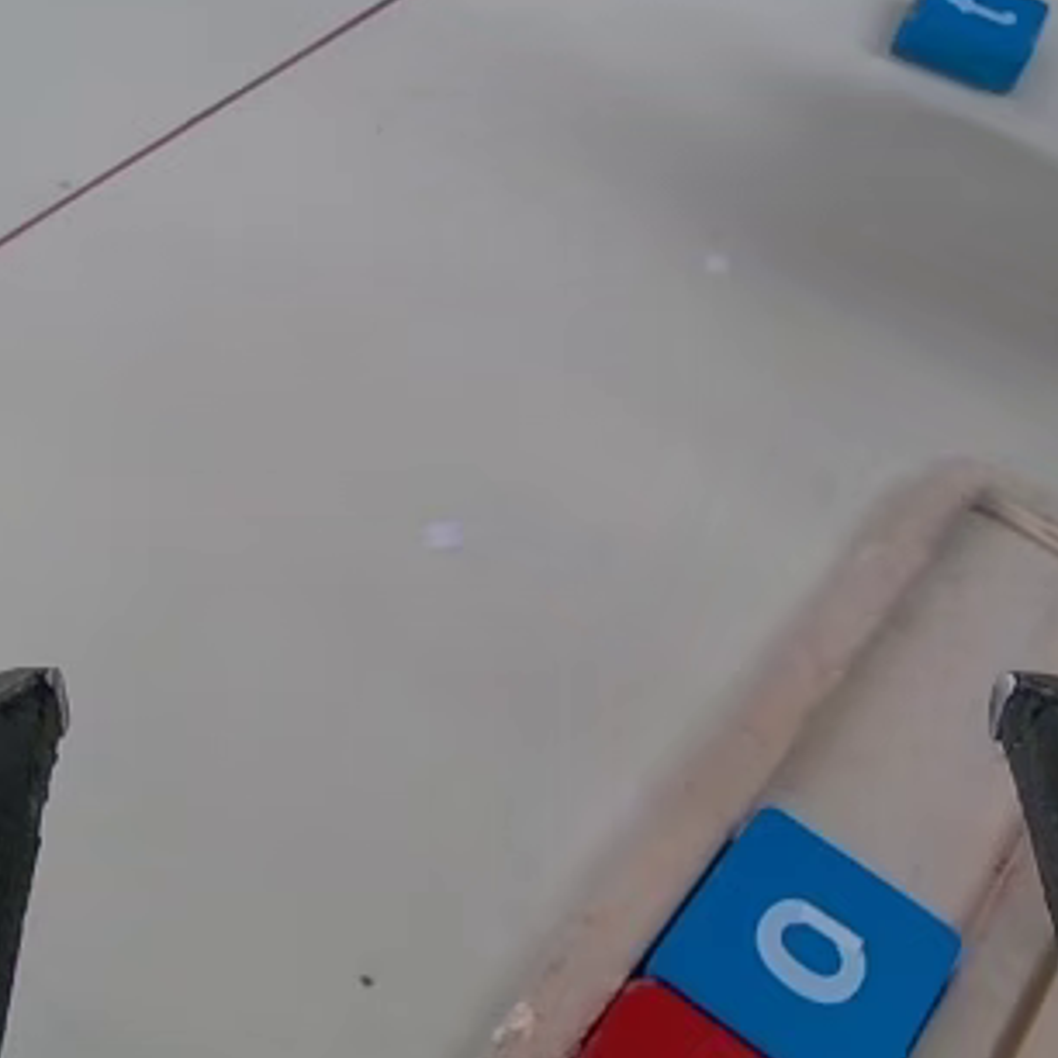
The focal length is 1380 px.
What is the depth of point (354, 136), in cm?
27.6
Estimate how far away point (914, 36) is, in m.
0.317
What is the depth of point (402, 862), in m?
0.184
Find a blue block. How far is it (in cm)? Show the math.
Pixel: (973, 19)
Endpoints: (911, 5), (1033, 54)
Span in the image = sqrt((1033 - 911)^2 + (54 - 5)^2) = 131 px
Actual span: about 3.0 cm
Depth = focal length * actual span / span in the image = 1380 * 3.0 / 131 = 31.6 cm
